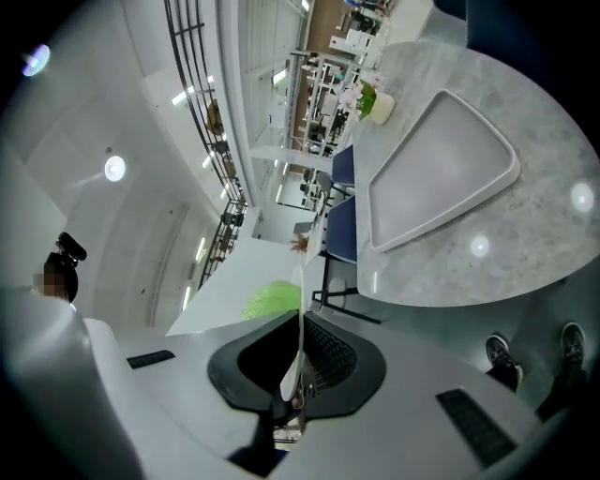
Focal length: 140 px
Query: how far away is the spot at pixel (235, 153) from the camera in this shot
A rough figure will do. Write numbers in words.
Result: two hundred seventy-eight centimetres
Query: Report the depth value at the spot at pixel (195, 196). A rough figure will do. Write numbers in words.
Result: four hundred twenty-three centimetres
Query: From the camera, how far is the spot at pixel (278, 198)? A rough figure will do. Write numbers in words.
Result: five hundred forty-three centimetres
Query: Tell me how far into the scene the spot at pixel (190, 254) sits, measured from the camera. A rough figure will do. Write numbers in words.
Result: four hundred fifty-nine centimetres
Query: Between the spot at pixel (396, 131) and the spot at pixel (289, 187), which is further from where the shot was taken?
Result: the spot at pixel (289, 187)
